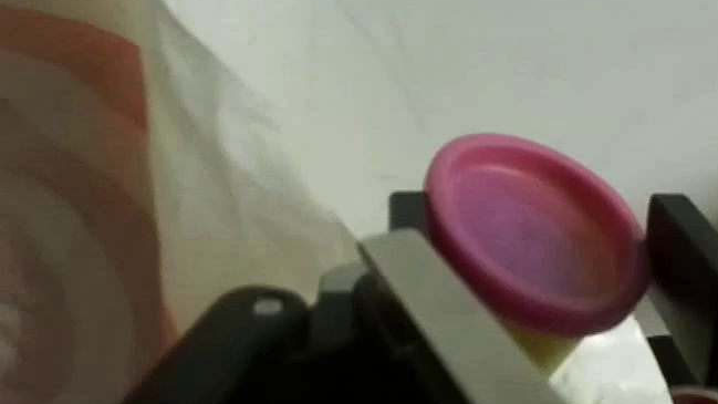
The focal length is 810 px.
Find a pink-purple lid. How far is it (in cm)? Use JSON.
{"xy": [534, 228], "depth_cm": 16.4}
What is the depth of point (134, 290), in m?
0.30
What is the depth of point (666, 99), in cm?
27.3
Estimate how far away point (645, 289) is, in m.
0.16
